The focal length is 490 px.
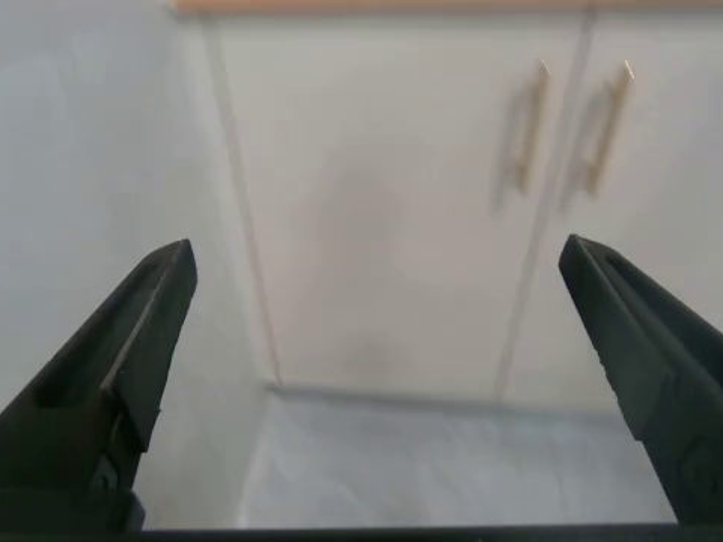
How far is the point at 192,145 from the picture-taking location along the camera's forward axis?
22.67 inches

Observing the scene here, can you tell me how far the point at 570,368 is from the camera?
0.777 metres

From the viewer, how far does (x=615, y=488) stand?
0.859m

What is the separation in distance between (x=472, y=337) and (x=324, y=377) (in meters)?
0.271

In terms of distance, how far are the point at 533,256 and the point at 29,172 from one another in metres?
0.561

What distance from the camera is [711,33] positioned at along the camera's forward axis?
47.1 centimetres

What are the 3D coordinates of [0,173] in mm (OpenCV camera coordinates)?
(-262, -71, 345)

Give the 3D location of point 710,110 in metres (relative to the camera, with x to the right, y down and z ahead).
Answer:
(0.358, -0.165, 0.514)

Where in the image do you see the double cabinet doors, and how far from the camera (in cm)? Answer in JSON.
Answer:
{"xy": [526, 196], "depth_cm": 59.7}

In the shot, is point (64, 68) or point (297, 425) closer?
point (64, 68)

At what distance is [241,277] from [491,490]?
0.566 m

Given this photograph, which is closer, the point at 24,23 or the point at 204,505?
the point at 24,23

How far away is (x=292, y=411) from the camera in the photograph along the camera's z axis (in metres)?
0.973

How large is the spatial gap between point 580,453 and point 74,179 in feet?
2.984

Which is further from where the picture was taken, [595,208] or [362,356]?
[362,356]

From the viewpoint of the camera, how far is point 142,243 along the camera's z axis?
1.671ft

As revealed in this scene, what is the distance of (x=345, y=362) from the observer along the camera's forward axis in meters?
0.830

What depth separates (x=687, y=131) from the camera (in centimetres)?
53.1
